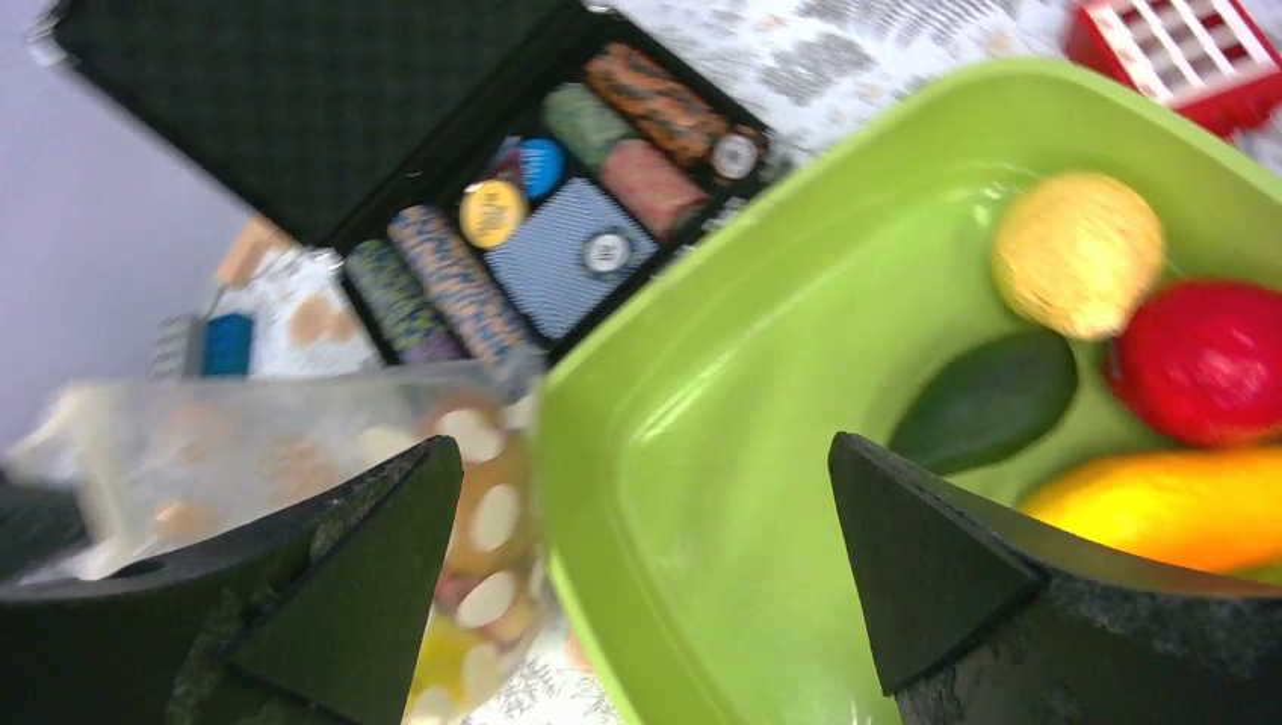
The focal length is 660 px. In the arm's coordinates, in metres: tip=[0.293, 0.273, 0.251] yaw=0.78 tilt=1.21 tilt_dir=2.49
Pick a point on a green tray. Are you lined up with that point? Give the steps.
Green tray: pixel (711, 455)
Where the gripper would land, going straight down: (805, 525)
Offset right in the picture ≈ -0.053 m
Offset up in the picture ≈ 0.042 m
Picture right, in the arm's axes = (cos(yaw), sin(yaw)) = (cos(0.78), sin(0.78)) = (0.711, 0.703)
Picture up, in the arm's axes = (-sin(yaw), cos(yaw)) = (-0.703, 0.711)
Move = offset right * picture right + offset up * picture up = -0.053 * (0.711, 0.703) + 0.042 * (-0.703, 0.711) = (-0.067, -0.007) m
New position = tip + move = (0.293, 0.273) + (-0.067, -0.007) = (0.226, 0.266) m
Length of the move = sqrt((-0.067)^2 + (-0.007)^2) = 0.067 m
Lined up (within 0.02 m)? 0.067 >= 0.02, so no
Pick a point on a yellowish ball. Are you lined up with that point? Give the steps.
Yellowish ball: pixel (1078, 251)
Where the gripper would land, going straight down: (805, 525)
Offset right in the picture ≈ 0.142 m
Offset up in the picture ≈ 0.112 m
Picture right, in the arm's axes = (cos(yaw), sin(yaw)) = (cos(0.78), sin(0.78)) = (0.711, 0.703)
Picture up, in the arm's axes = (-sin(yaw), cos(yaw)) = (-0.703, 0.711)
Move = offset right * picture right + offset up * picture up = 0.142 * (0.711, 0.703) + 0.112 * (-0.703, 0.711) = (0.022, 0.179) m
New position = tip + move = (0.293, 0.273) + (0.022, 0.179) = (0.315, 0.452) m
Length of the move = sqrt(0.022^2 + 0.179^2) = 0.180 m
Lined up (within 0.02 m)? 0.180 >= 0.02, so no
